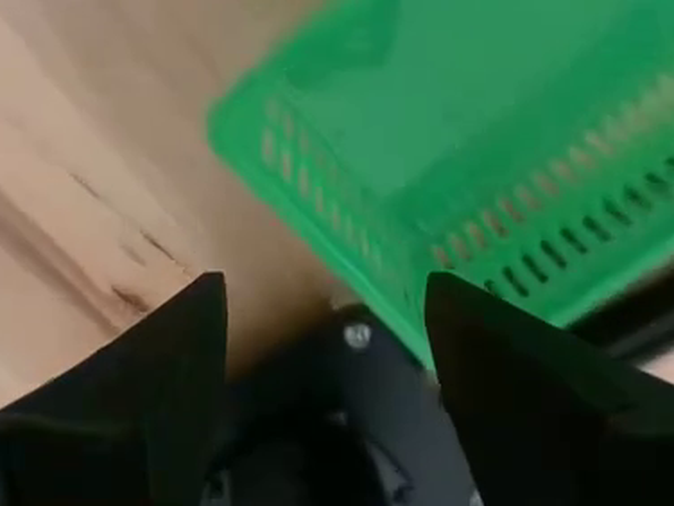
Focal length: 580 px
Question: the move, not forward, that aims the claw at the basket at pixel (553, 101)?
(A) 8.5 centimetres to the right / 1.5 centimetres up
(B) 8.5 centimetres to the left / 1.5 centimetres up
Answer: A

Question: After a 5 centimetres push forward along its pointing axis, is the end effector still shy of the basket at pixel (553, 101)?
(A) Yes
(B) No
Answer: A

